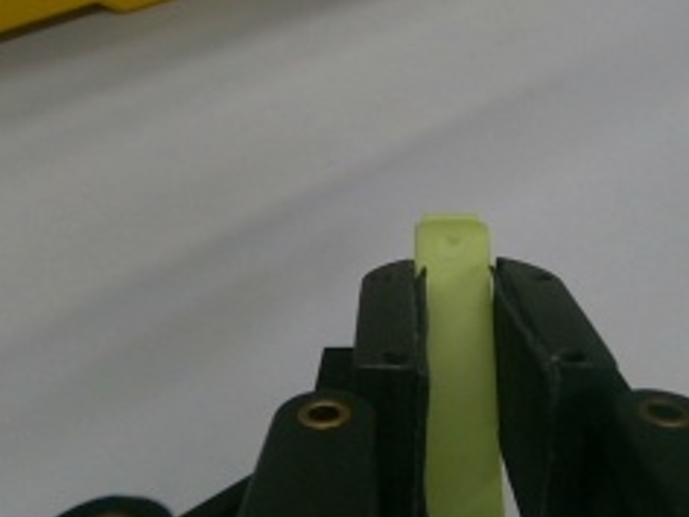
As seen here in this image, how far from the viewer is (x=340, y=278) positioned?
195 mm

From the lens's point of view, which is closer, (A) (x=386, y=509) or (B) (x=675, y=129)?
(A) (x=386, y=509)

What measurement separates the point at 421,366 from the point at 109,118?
18.6 centimetres

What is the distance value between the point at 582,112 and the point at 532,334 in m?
0.182

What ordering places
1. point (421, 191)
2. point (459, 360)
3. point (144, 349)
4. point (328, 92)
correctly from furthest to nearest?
point (328, 92)
point (421, 191)
point (144, 349)
point (459, 360)

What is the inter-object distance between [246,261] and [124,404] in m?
0.054

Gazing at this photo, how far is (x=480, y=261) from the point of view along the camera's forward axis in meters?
0.095

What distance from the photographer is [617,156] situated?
225mm

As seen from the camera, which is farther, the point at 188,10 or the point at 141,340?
the point at 188,10

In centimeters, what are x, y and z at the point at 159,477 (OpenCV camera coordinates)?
(-4.7, 5.5, 16.2)

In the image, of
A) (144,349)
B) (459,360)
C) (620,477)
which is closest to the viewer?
(620,477)

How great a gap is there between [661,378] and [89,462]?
0.522 feet

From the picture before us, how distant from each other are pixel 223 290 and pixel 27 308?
0.055 m

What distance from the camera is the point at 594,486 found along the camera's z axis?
74 mm

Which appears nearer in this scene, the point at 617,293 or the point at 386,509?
the point at 386,509

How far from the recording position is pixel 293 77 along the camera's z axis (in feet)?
0.793

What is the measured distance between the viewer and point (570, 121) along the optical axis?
23.4 cm

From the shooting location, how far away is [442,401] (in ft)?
0.289

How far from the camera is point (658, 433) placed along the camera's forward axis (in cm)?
6.5

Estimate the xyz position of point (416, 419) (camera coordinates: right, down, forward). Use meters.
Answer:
(0.009, 0.020, 0.077)

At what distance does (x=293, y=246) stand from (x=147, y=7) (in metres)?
0.129

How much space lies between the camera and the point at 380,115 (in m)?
0.233

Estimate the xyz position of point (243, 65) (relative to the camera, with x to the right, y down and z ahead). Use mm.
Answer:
(-37, -72, 244)
